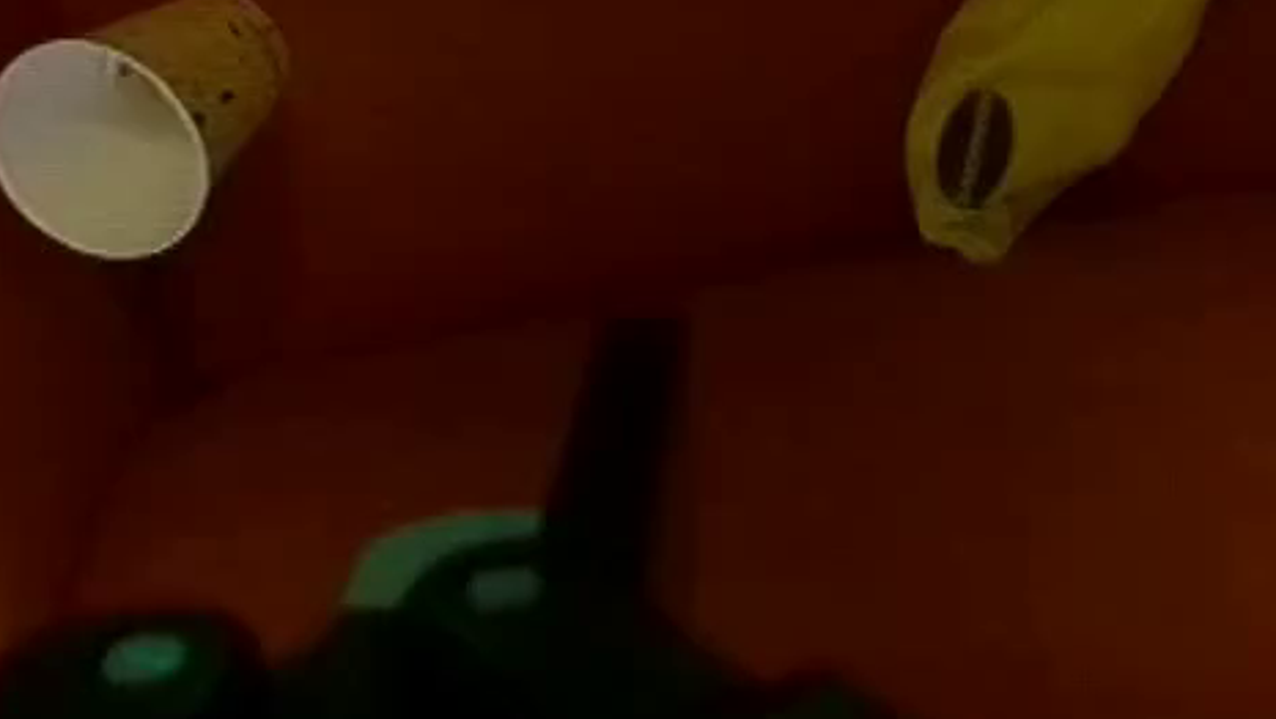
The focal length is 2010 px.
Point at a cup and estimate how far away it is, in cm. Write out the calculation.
Position in the image: (127, 111)
Edge pixels: (0, 181), (281, 87)
Size in the image = sqrt((281 - 0)^2 + (181 - 87)^2) = 296 px
Actual size: about 11.3 cm
Depth = focal length * actual size / size in the image = 2010 * 11.3 / 296 = 76.7 cm
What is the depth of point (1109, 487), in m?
0.725
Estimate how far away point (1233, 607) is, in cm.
67.5
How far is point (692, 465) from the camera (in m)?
0.787
